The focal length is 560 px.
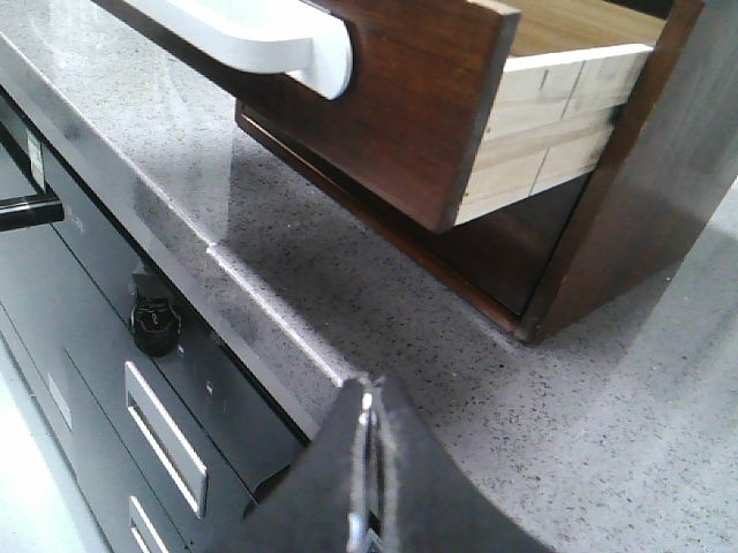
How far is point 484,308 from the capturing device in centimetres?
35.9

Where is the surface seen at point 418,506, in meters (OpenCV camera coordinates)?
(0.005, 0.030, 0.070)

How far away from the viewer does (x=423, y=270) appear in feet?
1.29

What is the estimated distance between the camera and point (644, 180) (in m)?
0.31

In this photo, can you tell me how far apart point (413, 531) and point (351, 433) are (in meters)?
0.03

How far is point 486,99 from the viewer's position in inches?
7.15

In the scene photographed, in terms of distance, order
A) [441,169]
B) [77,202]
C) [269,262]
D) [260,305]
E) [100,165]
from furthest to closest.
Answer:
[77,202]
[100,165]
[269,262]
[260,305]
[441,169]

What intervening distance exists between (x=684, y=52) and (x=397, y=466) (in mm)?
248

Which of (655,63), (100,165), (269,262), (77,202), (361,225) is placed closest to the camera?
(655,63)

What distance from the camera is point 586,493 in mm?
265

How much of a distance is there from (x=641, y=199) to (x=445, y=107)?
189 millimetres

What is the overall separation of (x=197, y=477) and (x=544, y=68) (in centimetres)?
44.9

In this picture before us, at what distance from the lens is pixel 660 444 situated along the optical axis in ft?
0.99

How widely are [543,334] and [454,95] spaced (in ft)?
0.67

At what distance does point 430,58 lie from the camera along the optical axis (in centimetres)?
18.7

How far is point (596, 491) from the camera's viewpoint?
26.7 cm

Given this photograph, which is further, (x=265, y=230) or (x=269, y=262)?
(x=265, y=230)

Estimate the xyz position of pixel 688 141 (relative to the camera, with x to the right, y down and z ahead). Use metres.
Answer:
(0.179, -0.070, 0.323)

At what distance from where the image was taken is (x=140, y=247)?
453 millimetres

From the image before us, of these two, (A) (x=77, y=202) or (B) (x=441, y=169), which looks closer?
(B) (x=441, y=169)

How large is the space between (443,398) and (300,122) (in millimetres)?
157

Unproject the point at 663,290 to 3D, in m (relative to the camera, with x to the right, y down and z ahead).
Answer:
(0.226, 0.020, 0.443)

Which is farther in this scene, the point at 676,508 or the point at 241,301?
the point at 241,301
